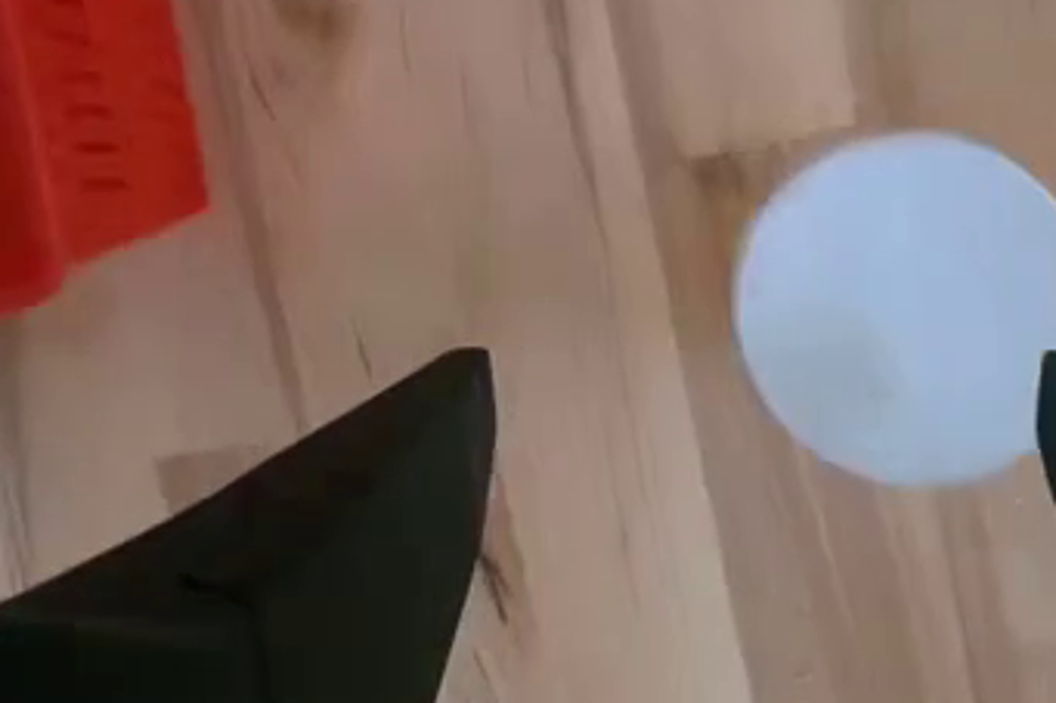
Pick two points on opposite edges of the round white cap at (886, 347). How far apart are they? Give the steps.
Real span ≈ 4.4 cm
Edges: (824, 456), (999, 152)
Span in pixels = √((999 − 824)² + (456 − 152)²) = 351 px
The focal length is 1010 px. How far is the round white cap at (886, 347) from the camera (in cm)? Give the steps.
Depth = focal length × real span / span in pixels = 1010 × 4.4 / 351 = 12.7 cm
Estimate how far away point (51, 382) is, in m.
0.241
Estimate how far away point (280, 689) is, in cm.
6.1
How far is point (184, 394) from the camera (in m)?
0.232
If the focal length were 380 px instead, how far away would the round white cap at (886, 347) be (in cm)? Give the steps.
Depth = focal length × real span / span in pixels = 380 × 4.4 / 351 = 4.8 cm
